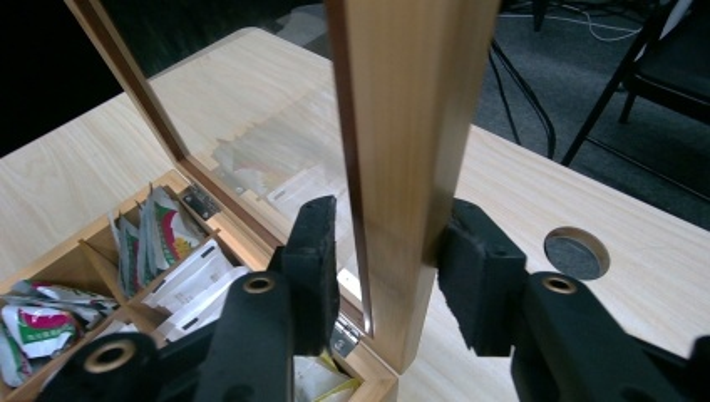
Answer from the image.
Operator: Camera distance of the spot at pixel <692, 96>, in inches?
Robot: 28.2
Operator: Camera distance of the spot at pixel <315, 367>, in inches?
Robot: 8.4
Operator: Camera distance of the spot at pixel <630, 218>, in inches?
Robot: 12.3
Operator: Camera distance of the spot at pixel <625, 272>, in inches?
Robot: 11.2
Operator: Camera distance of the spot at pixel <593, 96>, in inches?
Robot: 51.9
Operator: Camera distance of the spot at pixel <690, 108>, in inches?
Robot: 28.6
